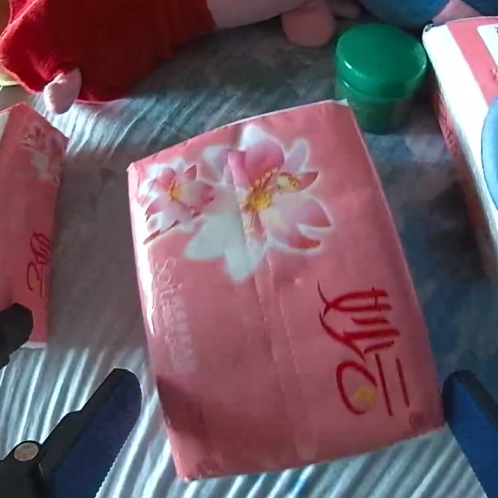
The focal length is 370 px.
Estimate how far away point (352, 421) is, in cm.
8.9
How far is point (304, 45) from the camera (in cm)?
17.0
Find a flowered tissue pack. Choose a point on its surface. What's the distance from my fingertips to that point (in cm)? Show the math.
Where the fingertips would meet: at (294, 366), depth: about 12.9 cm
Flowered tissue pack: at (274, 281), depth: about 10.0 cm
Ahead = object depth - fingertip depth = 10.0 - 12.9 = -2.9 cm
Right of the fingertips: about -0.6 cm
Down from the fingertips: about -3.2 cm
Total distance = sqrt(ahead^2 + right^2 + down^2) = sqrt((-2.9)^2 + (-0.6)^2 + (-3.2)^2) = 4.4 cm
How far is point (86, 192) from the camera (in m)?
0.16
